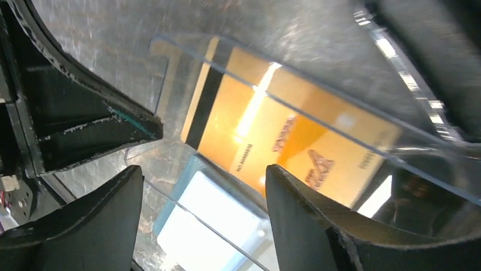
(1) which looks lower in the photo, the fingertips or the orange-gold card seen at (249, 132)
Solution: the fingertips
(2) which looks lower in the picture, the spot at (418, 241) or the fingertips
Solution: the spot at (418, 241)
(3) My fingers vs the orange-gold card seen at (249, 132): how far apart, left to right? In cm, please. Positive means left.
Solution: -3.2
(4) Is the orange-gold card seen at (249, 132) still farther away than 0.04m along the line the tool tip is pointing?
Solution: yes
